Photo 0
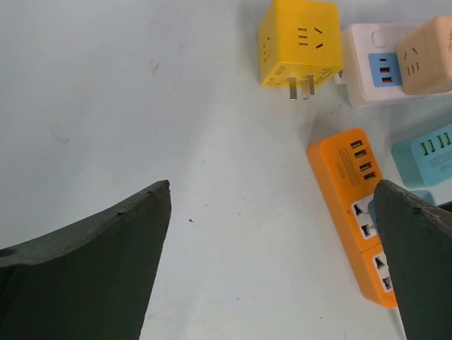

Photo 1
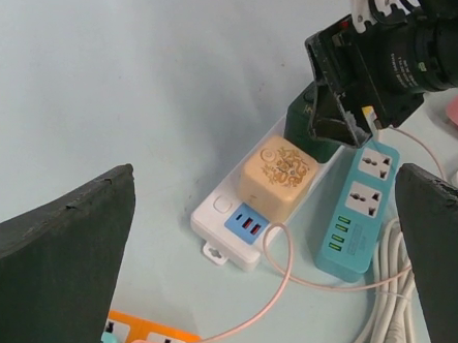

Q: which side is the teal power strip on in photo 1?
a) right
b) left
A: a) right
